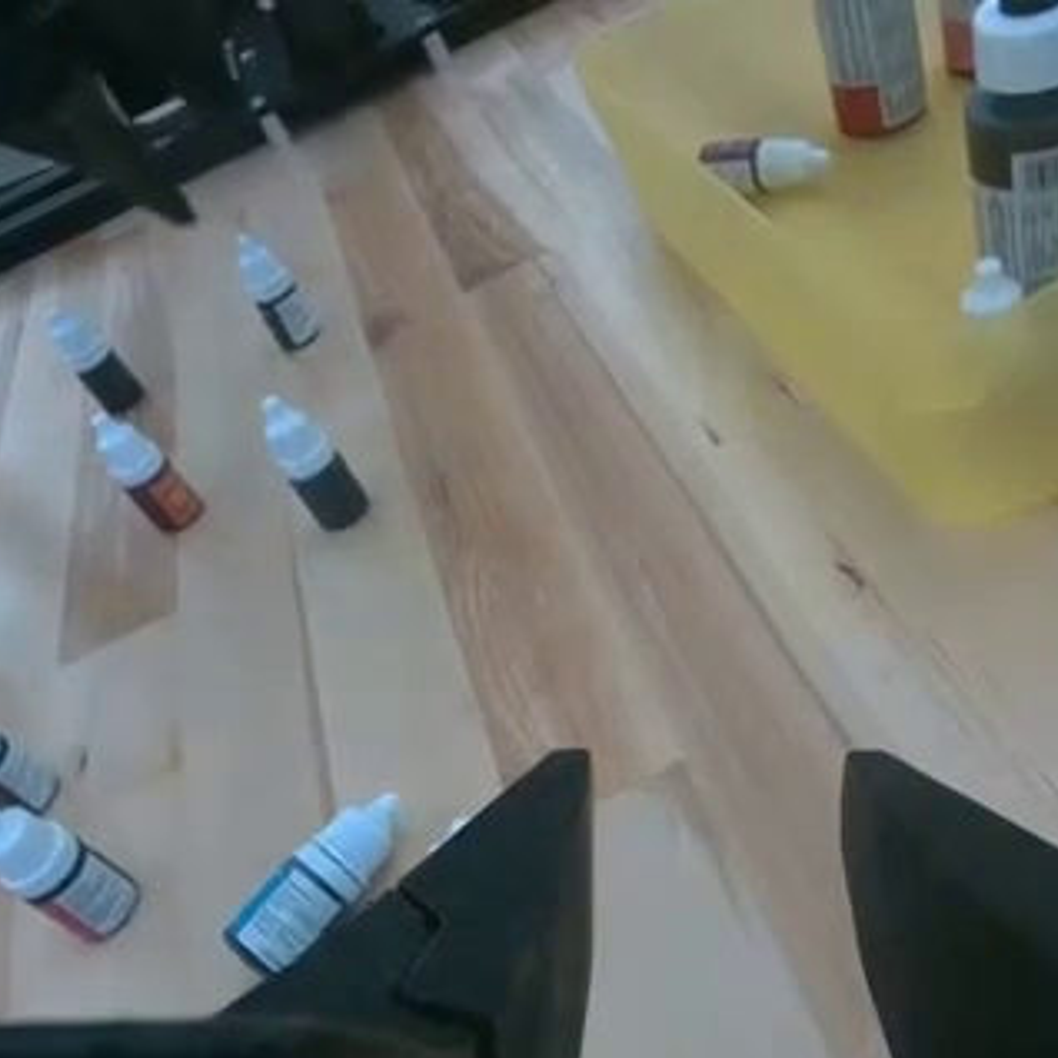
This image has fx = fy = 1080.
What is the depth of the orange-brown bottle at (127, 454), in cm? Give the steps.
Physical size ≈ 4.8 cm
Endpoints: (94, 417), (189, 524)
Size in pixels = √((189 − 94)² + (524 − 417)²) = 143 px
Distance = focal length × physical size / size in pixels = 1080 × 4.8 / 143 = 36.3 cm
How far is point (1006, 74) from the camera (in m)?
0.240
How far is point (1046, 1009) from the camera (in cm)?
6.5
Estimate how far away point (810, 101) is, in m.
0.443
